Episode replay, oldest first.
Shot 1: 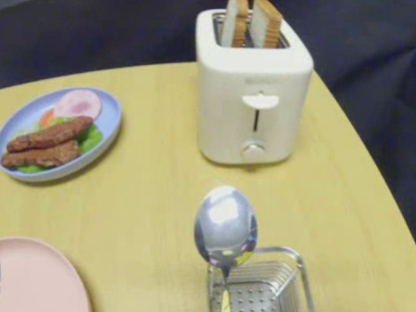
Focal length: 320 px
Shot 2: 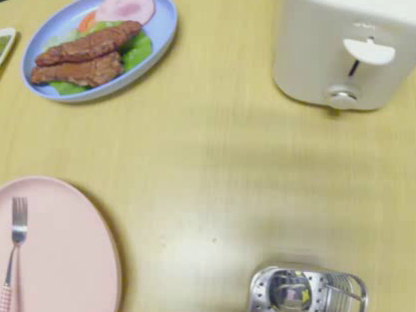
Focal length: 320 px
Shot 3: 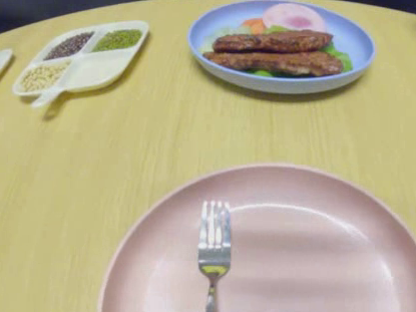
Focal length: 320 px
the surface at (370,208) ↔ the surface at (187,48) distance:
294 mm
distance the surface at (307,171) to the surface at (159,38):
302 mm
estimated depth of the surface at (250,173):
210 mm
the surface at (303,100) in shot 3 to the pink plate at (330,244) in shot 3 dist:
166 mm
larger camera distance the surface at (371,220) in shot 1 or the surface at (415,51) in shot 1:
the surface at (415,51) in shot 1
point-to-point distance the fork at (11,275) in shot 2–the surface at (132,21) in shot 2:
371 mm
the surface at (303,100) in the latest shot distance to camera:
296 mm
